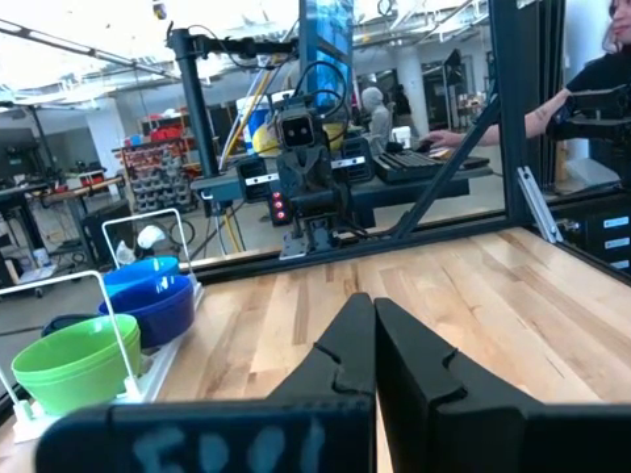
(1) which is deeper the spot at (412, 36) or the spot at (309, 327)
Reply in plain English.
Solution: The more distant is the spot at (412, 36).
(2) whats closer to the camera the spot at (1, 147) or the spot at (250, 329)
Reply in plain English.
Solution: Going with the spot at (250, 329).
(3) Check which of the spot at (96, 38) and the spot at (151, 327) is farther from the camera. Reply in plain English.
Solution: The spot at (96, 38) sits farther back.
